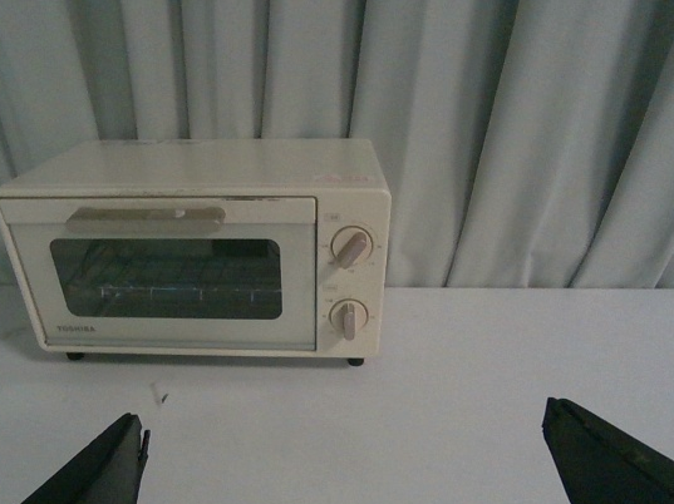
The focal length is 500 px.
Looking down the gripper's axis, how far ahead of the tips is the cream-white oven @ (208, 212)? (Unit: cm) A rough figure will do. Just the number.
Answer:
31
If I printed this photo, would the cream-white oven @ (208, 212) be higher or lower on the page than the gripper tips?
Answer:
higher
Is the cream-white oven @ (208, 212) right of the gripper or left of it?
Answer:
left
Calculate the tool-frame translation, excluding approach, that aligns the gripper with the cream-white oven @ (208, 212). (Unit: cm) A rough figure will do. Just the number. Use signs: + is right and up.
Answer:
[-7, -7]
